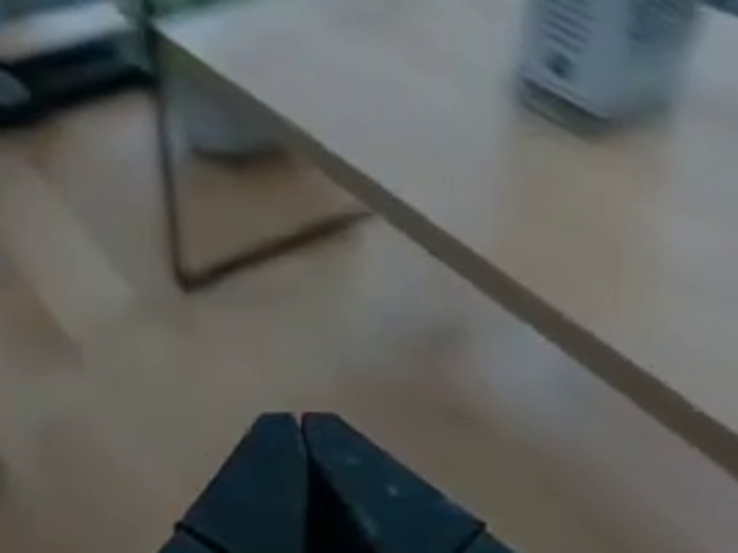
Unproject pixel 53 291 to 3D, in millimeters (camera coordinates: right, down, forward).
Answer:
(-172, 8, 471)

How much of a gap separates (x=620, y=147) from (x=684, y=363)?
4.16 inches

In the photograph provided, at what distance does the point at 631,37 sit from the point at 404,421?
0.200 metres

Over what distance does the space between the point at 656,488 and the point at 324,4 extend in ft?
0.821

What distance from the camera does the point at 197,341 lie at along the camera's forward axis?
444mm

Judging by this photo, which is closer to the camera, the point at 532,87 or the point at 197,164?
the point at 532,87

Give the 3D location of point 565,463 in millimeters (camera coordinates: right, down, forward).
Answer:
(80, 79, 399)

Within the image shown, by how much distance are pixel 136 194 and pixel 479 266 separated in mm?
337

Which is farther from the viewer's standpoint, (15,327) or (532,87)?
(15,327)

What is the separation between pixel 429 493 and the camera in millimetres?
83

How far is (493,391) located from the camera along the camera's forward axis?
0.431 metres

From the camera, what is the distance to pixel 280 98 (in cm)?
33.9

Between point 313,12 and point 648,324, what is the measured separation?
0.735 feet

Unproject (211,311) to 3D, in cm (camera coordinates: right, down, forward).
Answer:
(-8.3, 1.8, 46.5)

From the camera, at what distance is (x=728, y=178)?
0.995ft

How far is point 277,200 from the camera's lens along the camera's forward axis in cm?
54.8

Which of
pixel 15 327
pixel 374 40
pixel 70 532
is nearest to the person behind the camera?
pixel 70 532

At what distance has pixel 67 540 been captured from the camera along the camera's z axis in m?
0.347

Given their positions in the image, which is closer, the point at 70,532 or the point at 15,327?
the point at 70,532

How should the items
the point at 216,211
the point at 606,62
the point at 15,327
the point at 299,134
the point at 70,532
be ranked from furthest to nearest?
1. the point at 216,211
2. the point at 15,327
3. the point at 70,532
4. the point at 299,134
5. the point at 606,62

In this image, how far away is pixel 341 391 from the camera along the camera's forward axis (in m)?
0.424

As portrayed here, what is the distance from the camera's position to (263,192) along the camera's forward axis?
0.556m

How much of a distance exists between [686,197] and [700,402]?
3.57 inches
